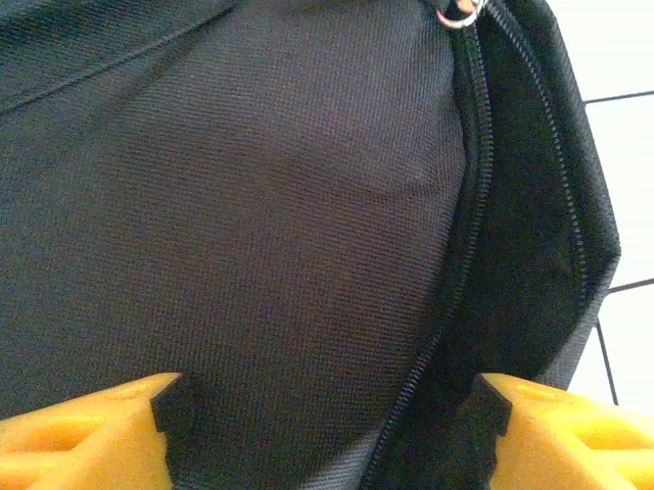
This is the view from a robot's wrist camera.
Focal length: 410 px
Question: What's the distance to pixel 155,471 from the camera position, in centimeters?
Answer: 8cm, roughly.

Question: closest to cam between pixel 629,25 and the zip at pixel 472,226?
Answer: Going with the zip at pixel 472,226.

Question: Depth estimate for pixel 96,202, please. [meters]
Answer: Approximately 0.11m.

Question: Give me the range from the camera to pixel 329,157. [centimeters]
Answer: Roughly 11cm.

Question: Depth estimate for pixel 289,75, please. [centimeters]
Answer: It's roughly 11cm from the lens.

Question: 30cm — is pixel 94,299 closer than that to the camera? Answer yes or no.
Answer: yes

